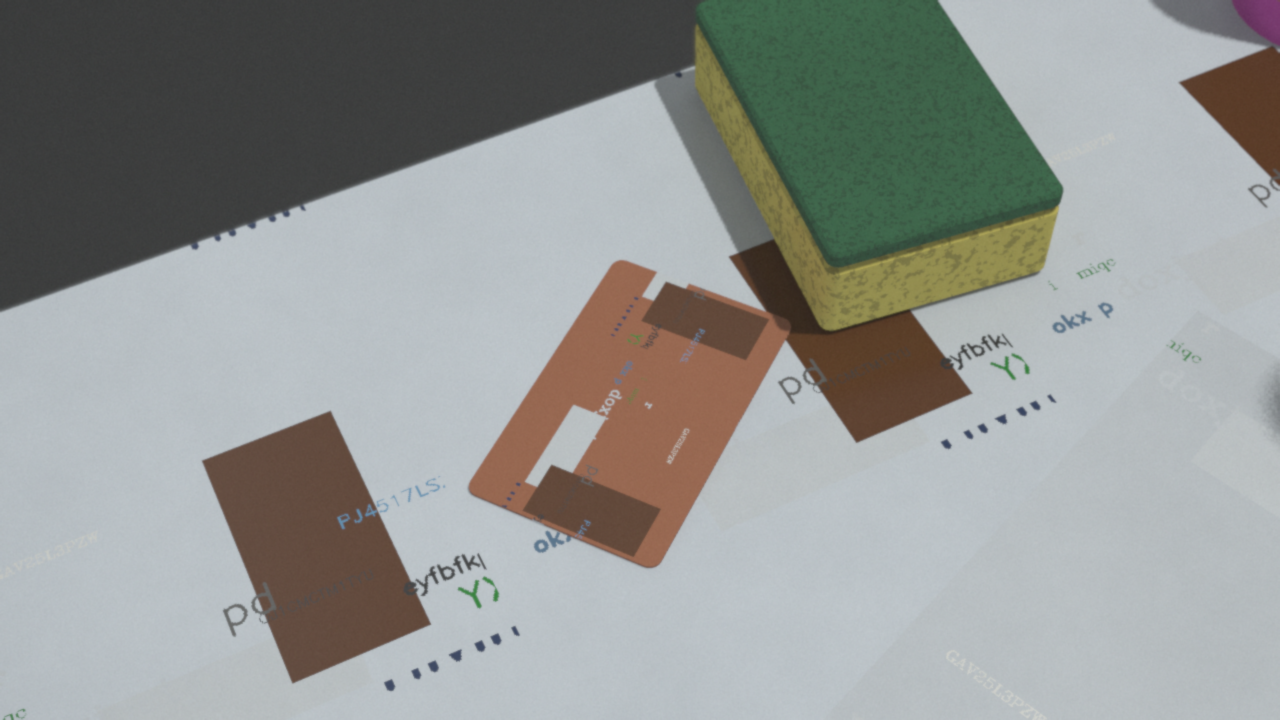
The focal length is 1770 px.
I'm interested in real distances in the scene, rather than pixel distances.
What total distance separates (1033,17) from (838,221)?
0.452ft

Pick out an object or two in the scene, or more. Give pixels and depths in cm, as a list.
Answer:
- sponge (874,150): 47.2 cm

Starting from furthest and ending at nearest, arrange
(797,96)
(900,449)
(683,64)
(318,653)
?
1. (683,64)
2. (797,96)
3. (900,449)
4. (318,653)

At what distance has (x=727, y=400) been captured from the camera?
0.463 metres

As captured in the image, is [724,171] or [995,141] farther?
[724,171]

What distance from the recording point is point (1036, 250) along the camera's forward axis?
47.8 cm

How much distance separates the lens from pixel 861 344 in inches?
18.67

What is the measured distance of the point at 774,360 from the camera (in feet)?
1.547

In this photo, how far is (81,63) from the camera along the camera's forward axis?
147.6 centimetres

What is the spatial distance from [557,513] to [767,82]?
0.136m

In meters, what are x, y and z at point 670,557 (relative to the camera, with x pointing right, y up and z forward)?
(0.008, -0.049, 0.435)

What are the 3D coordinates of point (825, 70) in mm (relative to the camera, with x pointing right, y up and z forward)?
(52, 80, 491)

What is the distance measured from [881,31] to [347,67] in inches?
40.45

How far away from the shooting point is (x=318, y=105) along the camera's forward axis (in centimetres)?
144.1

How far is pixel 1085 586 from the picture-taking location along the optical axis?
42.8 cm

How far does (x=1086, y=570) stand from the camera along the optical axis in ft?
1.413

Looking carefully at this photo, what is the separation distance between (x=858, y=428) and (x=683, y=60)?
1.043 metres

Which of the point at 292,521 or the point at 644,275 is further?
the point at 644,275
